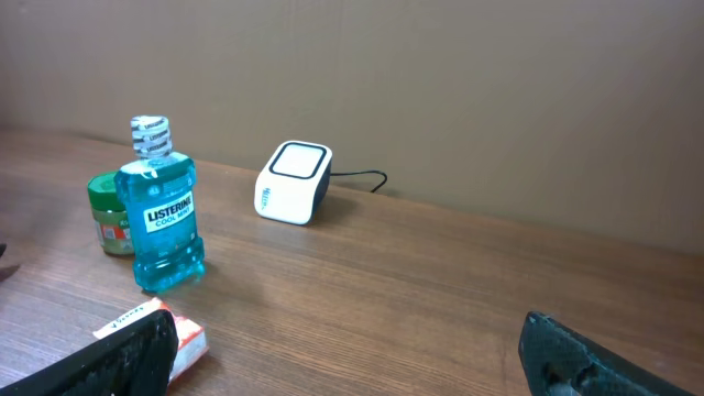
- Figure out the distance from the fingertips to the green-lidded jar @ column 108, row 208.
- The gap from the gripper tips to the green-lidded jar @ column 108, row 208 is around 390mm.
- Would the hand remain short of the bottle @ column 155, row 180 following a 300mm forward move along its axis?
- no
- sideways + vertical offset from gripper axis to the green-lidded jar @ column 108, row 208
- In the tool frame, pointing the fingers straight at the green-lidded jar @ column 108, row 208 calls for a shift of 263mm to the left and 100mm down.
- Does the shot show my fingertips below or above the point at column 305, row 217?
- In the shot, the fingertips are below the point at column 305, row 217.
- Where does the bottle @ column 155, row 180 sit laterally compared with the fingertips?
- I need to move sideways to line up with the bottle @ column 155, row 180, and the move is 178mm to the left.
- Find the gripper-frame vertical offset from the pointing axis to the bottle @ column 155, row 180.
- The TCP, moving up or down in the end effector's frame to center on the bottle @ column 155, row 180, needs to go 50mm down.
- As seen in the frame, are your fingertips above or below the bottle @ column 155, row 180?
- The fingertips appear below the bottle @ column 155, row 180 in the frame.
